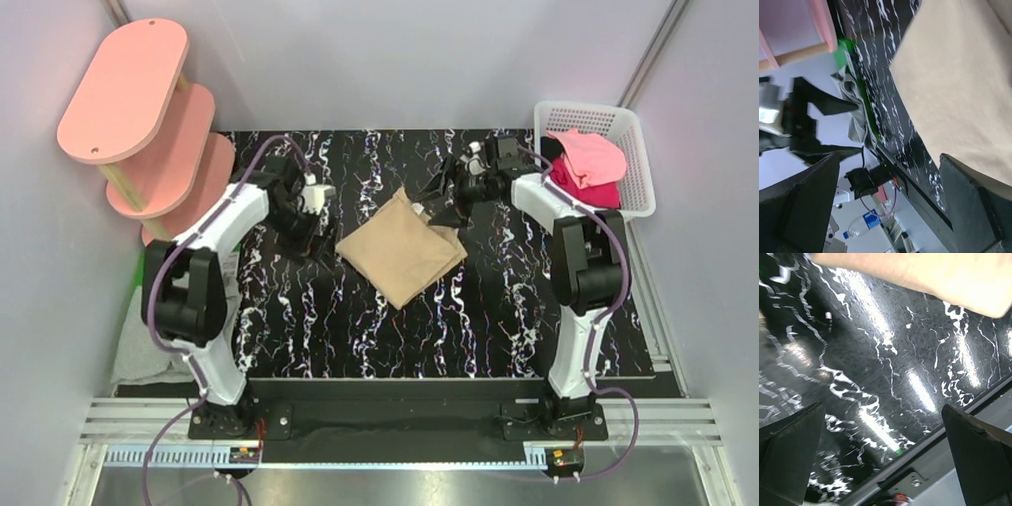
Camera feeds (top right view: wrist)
The camera sees the shirt at 968,95 at a depth of 21.6 cm.
The segment joining the shirt at 968,95 and the surface at 871,172 has a length of 50.0 cm.
The camera sees the surface at 1004,130 at a depth of 18.8 cm.
